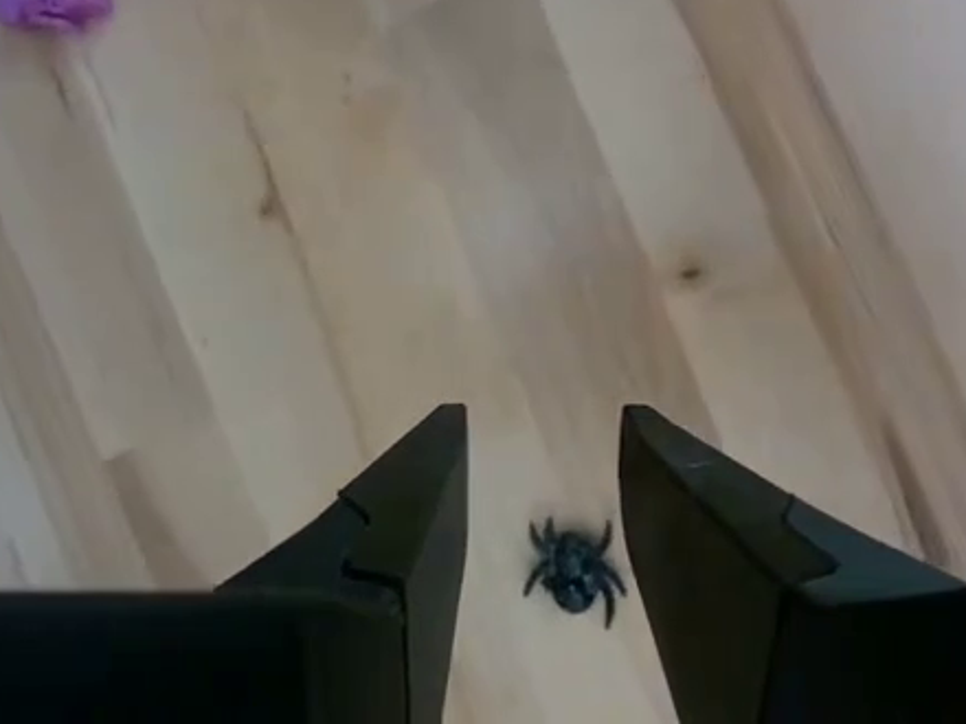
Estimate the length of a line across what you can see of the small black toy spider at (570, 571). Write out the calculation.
Physical size ≈ 2.3 cm
Endpoints: (533, 569), (618, 575)
Size in pixels = √((618 - 533)² + (575 - 569)²) = 85 px
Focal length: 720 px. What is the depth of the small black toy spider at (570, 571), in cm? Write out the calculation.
Depth = focal length × physical size / size in pixels = 720 × 2.3 / 85 = 19.5 cm
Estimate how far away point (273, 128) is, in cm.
20.3
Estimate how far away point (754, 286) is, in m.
0.18
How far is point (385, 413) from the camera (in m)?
0.20
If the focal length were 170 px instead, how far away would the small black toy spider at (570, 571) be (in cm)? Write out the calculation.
Depth = focal length × physical size / size in pixels = 170 × 2.3 / 85 = 4.6 cm
